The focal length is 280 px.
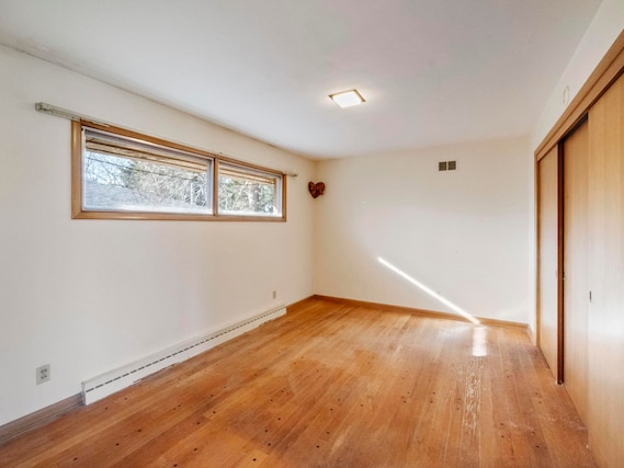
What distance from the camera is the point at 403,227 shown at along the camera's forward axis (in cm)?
435

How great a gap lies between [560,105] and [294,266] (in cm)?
376

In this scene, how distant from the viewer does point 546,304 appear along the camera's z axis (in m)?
2.65

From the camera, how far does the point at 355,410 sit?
6.80 feet

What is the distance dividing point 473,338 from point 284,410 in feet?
8.21

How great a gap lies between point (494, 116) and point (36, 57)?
388 cm

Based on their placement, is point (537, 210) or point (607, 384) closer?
point (607, 384)

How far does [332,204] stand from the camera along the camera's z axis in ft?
16.4

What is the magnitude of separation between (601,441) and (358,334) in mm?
2317

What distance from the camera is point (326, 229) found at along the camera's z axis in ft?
16.6

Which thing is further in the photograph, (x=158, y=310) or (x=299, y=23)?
(x=158, y=310)

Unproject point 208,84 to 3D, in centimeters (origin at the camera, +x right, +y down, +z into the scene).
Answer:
(-83, -121, 232)

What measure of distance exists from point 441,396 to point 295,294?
9.39ft

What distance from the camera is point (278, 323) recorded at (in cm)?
394

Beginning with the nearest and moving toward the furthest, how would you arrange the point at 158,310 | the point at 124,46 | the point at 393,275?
the point at 124,46 → the point at 158,310 → the point at 393,275

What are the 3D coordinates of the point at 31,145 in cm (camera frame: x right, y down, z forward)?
(-190, -60, 200)

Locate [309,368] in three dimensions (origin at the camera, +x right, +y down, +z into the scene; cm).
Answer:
(-1, 129, 269)

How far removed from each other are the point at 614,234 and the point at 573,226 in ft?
3.10

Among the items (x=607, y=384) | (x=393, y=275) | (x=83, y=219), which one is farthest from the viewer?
(x=393, y=275)

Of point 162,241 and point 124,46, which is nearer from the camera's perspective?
point 124,46

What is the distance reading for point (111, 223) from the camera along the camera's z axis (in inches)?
94.7

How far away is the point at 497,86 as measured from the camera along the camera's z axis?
2214 mm

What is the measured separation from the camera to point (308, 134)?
3.56 meters
